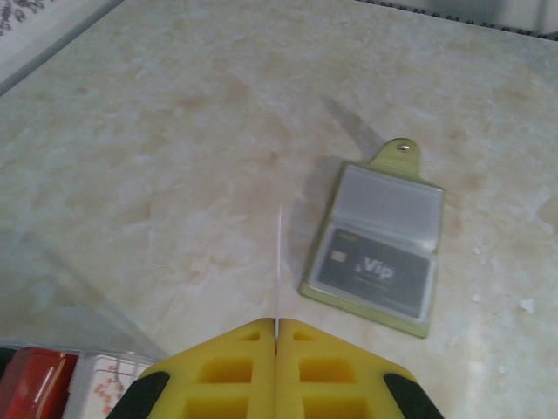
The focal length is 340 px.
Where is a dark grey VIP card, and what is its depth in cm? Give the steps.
Position in the image: (367, 268)
Edges: (325, 255), (424, 288)
Apparent span = sqrt((424 - 325)^2 + (288 - 255)^2) = 104 px
Real span ≈ 8.4 cm
Distance from the camera = focal length * real span / apparent span = 340 * 8.4 / 104 = 27.5 cm
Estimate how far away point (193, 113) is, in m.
0.405
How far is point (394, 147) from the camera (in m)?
0.352
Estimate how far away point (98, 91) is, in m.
0.423
